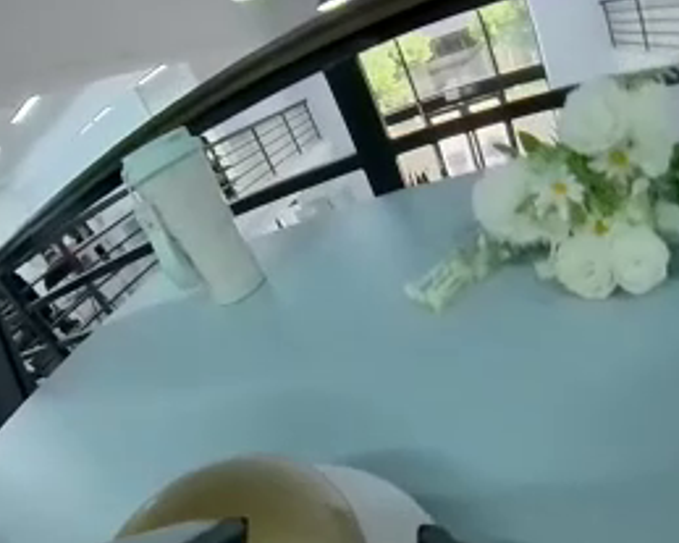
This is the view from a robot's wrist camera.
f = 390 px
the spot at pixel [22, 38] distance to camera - 271 cm.
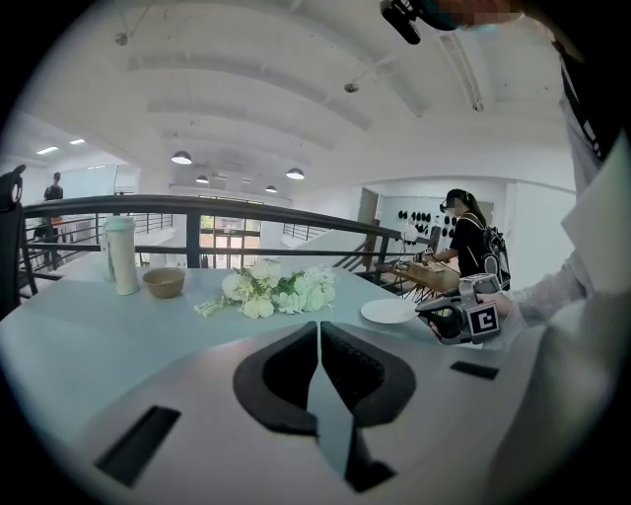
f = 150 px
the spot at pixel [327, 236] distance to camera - 274 cm.
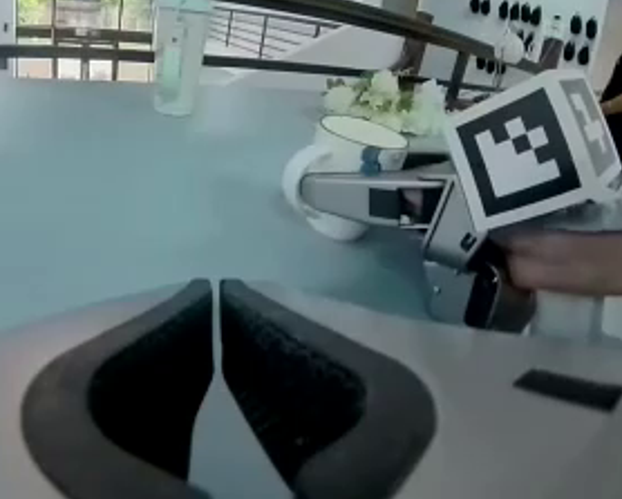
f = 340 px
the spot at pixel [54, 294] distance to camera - 17 cm.
